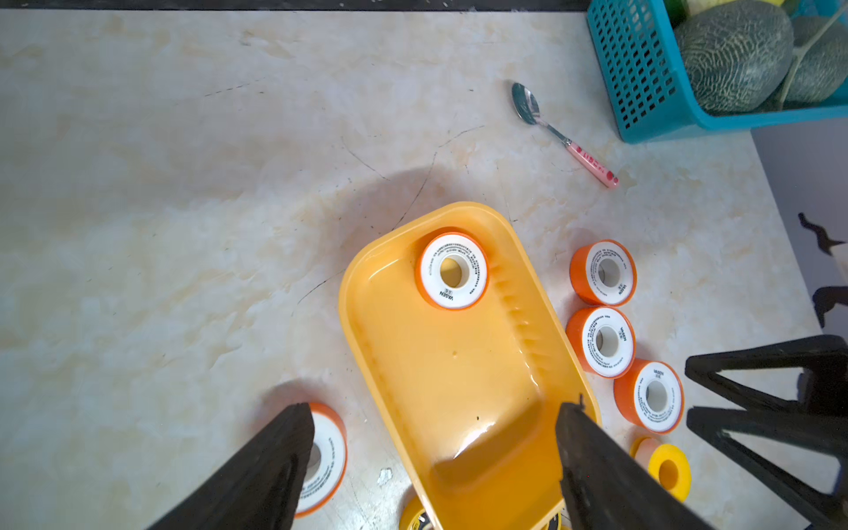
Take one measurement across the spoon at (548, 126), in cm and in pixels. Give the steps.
Physical span ≈ 16.6 cm
Edges: (512, 91), (610, 188)
Span in pixels = sqrt((610 - 512)^2 + (188 - 91)^2) = 138 px
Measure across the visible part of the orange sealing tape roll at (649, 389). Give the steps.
Physical span ≈ 7.1 cm
Edges: (637, 425), (663, 362)
Span in pixels = sqrt((663 - 637)^2 + (425 - 362)^2) = 68 px
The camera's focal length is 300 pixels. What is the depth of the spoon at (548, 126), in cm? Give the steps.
Distance from the camera = focal length * physical span / span in pixels = 300 * 16.6 / 138 = 36.1 cm
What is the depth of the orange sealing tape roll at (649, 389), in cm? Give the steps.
Distance from the camera = focal length * physical span / span in pixels = 300 * 7.1 / 68 = 31.3 cm
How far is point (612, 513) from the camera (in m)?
0.068
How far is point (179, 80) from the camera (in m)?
0.267
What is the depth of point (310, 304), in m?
0.268
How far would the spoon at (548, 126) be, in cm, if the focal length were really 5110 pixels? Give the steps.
Distance from the camera = focal length * physical span / span in pixels = 5110 * 16.6 / 138 = 614.7 cm
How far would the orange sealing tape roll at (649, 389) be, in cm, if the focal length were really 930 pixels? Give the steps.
Distance from the camera = focal length * physical span / span in pixels = 930 * 7.1 / 68 = 97.1 cm
